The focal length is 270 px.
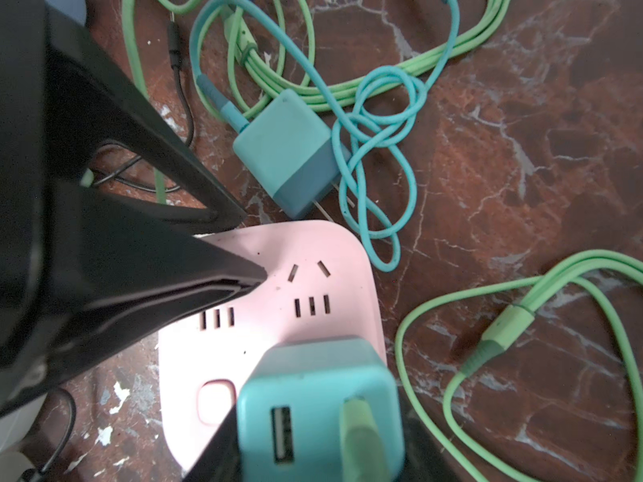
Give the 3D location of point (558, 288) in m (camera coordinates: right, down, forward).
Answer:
(0.111, 0.021, 0.129)

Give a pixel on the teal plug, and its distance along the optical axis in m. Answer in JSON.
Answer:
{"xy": [317, 401], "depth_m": 0.066}

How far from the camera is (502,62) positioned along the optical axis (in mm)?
150

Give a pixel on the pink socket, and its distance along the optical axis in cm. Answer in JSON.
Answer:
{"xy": [317, 258], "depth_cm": 11.9}

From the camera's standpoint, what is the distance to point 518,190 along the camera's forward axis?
14.6cm

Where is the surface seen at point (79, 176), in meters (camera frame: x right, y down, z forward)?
(-0.072, -0.018, 0.080)

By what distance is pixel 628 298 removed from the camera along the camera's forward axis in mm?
139

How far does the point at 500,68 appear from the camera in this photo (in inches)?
5.92

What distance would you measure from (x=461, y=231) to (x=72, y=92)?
0.526 ft

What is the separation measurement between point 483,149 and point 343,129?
0.251 feet

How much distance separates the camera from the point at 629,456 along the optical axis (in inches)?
5.32

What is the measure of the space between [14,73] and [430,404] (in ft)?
0.597

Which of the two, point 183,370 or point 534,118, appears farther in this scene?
point 534,118

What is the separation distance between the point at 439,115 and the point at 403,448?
0.148m

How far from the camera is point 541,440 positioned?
13.8cm

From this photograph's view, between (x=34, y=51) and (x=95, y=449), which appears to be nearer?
(x=34, y=51)

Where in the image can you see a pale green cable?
(358, 434)

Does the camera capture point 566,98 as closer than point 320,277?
No

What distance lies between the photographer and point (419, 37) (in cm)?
15.4

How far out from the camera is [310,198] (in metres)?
0.128

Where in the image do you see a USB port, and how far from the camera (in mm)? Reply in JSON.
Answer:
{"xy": [281, 434], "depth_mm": 67}
